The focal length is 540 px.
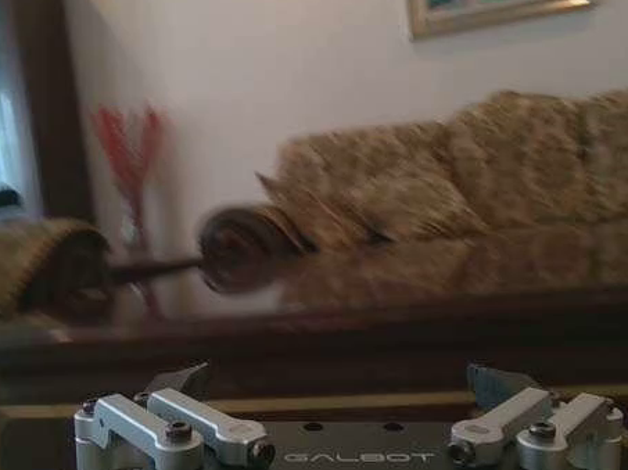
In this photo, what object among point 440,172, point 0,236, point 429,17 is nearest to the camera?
point 0,236

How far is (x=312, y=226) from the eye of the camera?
69.94 inches

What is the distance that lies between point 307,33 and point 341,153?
671 mm

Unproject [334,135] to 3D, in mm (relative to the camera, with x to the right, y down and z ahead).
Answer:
(86, -411, 2248)

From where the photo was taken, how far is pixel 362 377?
20.61 inches

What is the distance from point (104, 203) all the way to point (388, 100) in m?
1.522

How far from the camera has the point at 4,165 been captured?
8.247 ft

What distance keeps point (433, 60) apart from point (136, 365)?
2.144 m

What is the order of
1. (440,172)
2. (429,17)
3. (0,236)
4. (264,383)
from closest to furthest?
1. (264,383)
2. (0,236)
3. (440,172)
4. (429,17)

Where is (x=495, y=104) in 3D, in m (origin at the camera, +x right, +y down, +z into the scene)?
(0.718, -0.515, 2.153)

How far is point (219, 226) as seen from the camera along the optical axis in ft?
5.698

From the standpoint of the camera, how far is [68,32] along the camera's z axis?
9.039ft

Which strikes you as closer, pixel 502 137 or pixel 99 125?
pixel 502 137

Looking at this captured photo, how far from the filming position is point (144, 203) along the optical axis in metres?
2.649

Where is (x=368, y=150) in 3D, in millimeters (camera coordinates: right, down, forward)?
(216, -338, 2182)

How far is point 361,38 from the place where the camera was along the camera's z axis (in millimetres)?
2446

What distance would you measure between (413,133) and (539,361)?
1754mm

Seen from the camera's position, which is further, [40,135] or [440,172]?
[40,135]

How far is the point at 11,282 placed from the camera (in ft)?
4.007

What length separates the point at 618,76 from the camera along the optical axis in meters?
2.216

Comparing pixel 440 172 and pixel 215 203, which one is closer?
pixel 440 172

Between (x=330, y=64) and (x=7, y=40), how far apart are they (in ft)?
4.742

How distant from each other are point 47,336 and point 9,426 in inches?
5.53
